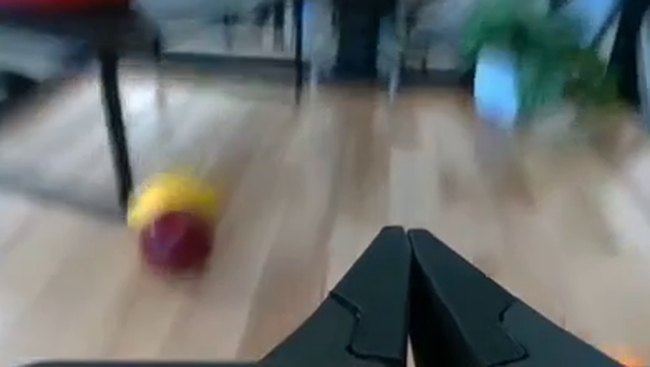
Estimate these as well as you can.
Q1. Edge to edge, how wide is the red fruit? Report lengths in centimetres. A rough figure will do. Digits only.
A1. 4

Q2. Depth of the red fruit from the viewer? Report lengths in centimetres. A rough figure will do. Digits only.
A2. 34

